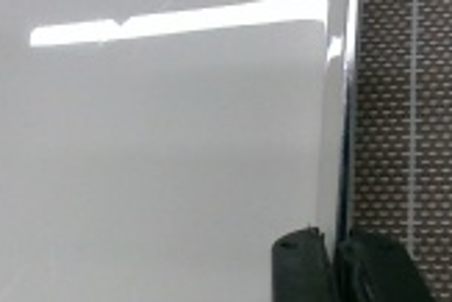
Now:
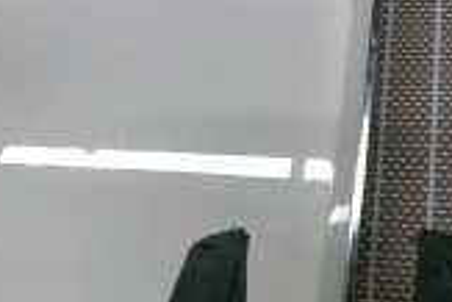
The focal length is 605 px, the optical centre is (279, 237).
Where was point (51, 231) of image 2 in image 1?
[43, 241]
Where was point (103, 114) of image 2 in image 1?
[93, 105]
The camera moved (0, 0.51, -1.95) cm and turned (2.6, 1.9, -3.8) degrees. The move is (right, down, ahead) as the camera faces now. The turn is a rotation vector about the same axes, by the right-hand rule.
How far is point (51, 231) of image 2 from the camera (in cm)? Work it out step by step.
Same point in image 1: (43, 241)
Lens distortion: small
Without the rotation = (43, 241) rotated by (-2.6, -1.9, 3.8) degrees = (19, 252)
Disparity in x = 19 − 51 = -32 px
Pixels from centre = 19 − 279 = -260 px
Depth = (focal length × move right − pixels from centre × move ahead) ÷ disparity = (605 × 0 − (-260) × (-1.95)) ÷ (-32) = (0 − 507) ÷ (-32) = -507 ÷ (-32) = 15.8 cm
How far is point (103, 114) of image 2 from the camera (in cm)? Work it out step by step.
Same point in image 1: (93, 105)
Lens distortion: small
Without the rotation = (93, 105) rotated by (-2.6, -1.9, 3.8) degrees = (81, 120)
Disparity in x = 81 − 103 = -22 px
Pixels from centre = 81 − 279 = -198 px
Depth = (focal length × move right − pixels from centre × move ahead) ÷ disparity = (605 × 0 − (-198) × (-1.95)) ÷ (-22) = (0 − 386.1) ÷ (-22) = -386.1 ÷ (-22) = 17.6 cm
